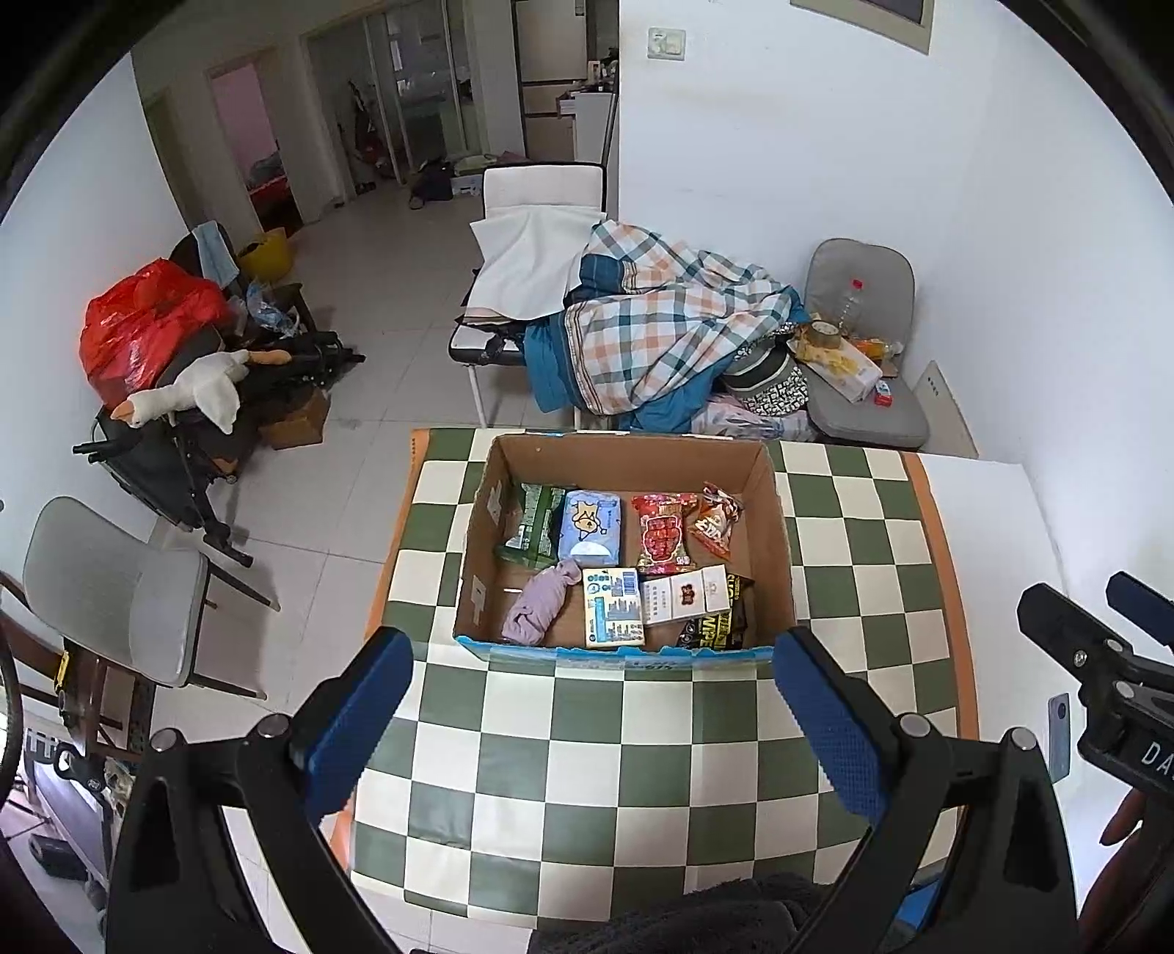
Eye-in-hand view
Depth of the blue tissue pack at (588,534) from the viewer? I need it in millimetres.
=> The depth is 541 mm.
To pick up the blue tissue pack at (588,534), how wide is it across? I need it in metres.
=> Approximately 0.073 m.
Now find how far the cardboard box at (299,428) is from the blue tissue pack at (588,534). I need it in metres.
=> I get 1.606 m.
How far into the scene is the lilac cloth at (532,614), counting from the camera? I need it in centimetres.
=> The depth is 47.8 cm.
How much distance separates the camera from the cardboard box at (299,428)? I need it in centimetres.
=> The camera is 156.2 cm from the cardboard box at (299,428).
